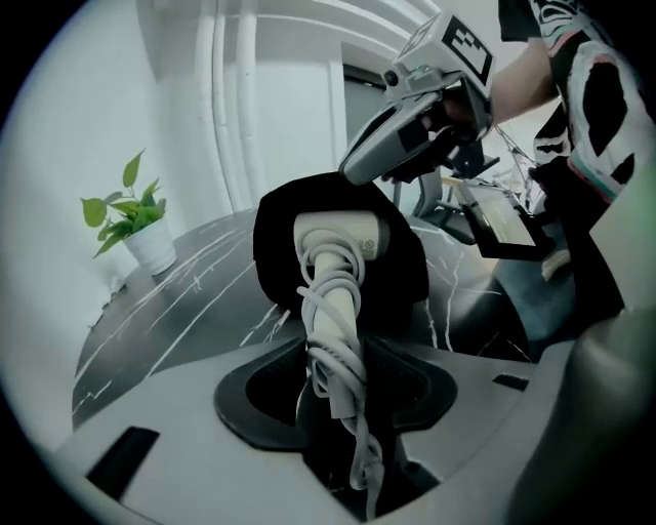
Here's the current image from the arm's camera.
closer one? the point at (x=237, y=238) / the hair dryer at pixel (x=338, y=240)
hair dryer at pixel (x=338, y=240)
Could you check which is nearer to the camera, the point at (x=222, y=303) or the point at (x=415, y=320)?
point at (x=415, y=320)
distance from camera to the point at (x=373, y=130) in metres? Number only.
0.125
